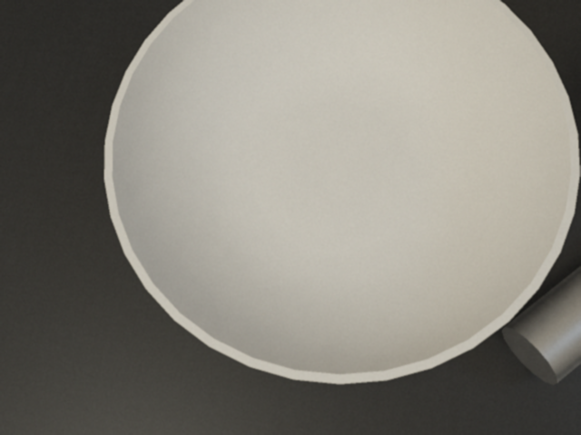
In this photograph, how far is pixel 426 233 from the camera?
0.757 feet

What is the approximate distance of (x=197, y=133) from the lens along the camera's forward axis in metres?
0.24

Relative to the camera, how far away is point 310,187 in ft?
0.79

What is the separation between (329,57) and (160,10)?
0.09 meters

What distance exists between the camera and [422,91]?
24.5 centimetres

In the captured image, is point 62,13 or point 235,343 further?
point 62,13

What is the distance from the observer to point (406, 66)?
246 mm

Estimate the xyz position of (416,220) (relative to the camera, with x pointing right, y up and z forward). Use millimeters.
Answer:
(54, -1, 233)

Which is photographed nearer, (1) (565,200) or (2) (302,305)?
(1) (565,200)

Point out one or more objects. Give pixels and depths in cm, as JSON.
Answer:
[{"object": "bowl", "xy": [341, 178], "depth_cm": 24.1}]

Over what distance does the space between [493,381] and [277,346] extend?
92 mm

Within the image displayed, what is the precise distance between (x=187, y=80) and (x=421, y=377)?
16.1 cm

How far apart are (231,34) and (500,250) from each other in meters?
0.15

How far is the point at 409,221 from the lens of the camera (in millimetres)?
233

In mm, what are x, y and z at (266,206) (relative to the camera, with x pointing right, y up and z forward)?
(-11, 5, 239)

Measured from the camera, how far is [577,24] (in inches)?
10.24

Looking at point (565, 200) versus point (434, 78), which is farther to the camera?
point (434, 78)

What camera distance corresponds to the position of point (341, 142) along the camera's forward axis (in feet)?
0.81
